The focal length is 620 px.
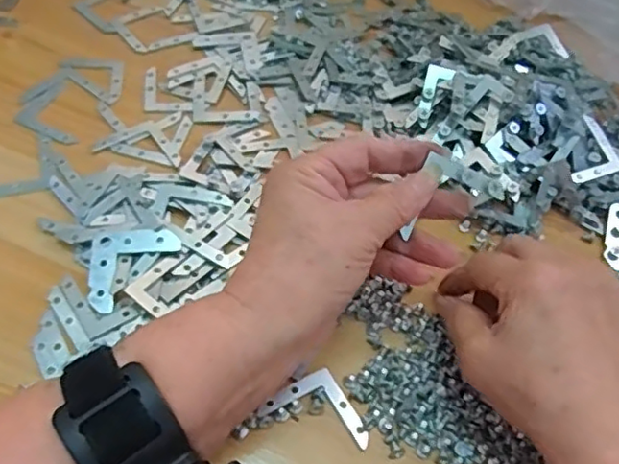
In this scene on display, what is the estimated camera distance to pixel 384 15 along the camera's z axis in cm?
49.1

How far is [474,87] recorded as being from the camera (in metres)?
0.40

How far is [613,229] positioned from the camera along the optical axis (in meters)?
0.38

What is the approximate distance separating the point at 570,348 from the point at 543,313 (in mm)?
17

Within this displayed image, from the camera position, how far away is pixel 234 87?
0.42 m

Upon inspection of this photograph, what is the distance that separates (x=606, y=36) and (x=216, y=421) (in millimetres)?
440

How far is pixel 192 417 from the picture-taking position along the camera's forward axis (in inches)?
9.04

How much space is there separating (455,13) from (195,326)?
379mm

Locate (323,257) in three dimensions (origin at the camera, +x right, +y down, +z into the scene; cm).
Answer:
(0.6, 1.0, 24.4)

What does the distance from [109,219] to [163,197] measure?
32mm

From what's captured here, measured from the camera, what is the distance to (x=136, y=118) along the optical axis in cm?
40.1

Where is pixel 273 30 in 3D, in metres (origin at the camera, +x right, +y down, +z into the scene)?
(-0.027, -0.151, 0.463)

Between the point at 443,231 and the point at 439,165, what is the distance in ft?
0.30

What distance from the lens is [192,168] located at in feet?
1.22

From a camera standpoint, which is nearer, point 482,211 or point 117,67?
point 482,211

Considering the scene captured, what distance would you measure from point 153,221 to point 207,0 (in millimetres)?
226

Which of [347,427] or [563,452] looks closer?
[563,452]

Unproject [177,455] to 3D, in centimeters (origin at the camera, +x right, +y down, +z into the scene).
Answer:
(-4.9, 8.4, 23.0)

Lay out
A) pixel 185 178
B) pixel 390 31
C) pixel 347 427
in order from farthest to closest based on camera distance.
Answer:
pixel 390 31
pixel 185 178
pixel 347 427

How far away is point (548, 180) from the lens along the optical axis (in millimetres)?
381

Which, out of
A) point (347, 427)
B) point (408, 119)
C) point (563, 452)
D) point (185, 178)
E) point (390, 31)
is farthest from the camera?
point (390, 31)

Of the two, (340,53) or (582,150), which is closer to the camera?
(582,150)

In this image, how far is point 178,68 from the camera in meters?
0.42
